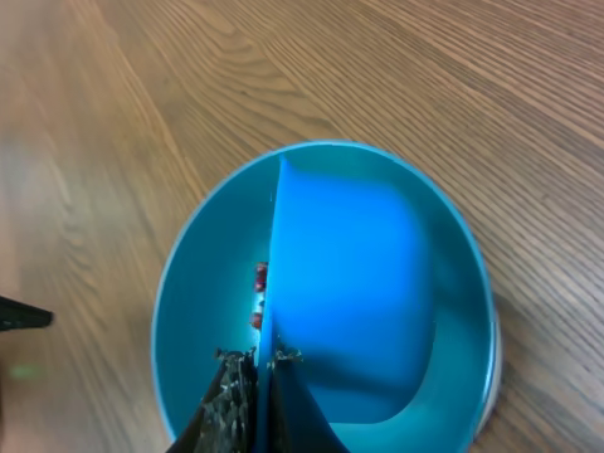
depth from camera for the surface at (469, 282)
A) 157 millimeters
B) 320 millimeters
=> A)
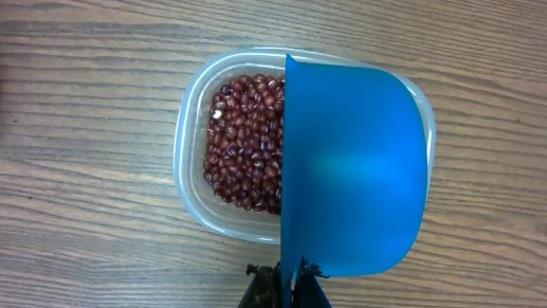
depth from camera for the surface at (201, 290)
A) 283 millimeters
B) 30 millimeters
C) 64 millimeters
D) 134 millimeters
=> A)
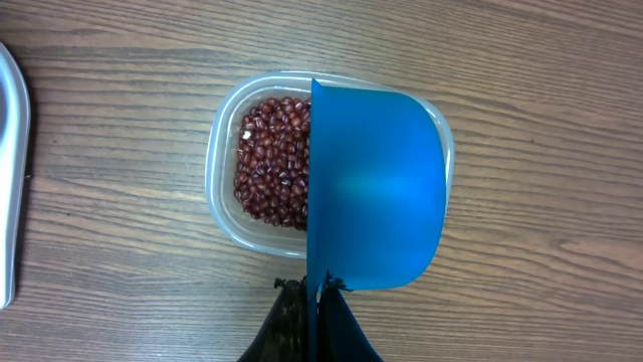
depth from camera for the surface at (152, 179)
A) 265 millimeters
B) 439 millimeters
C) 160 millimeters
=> A)
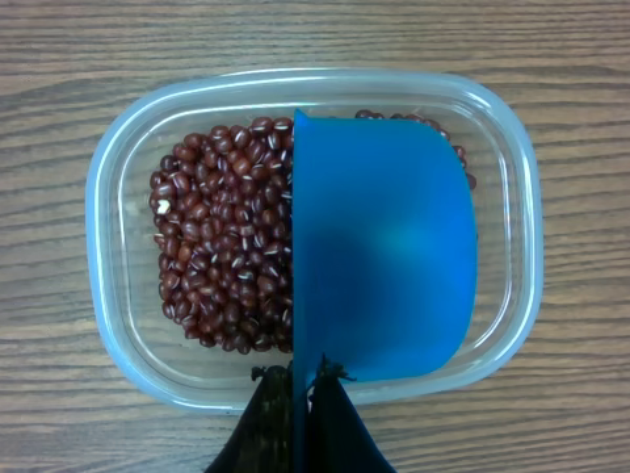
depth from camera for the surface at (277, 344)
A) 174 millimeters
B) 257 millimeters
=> A)
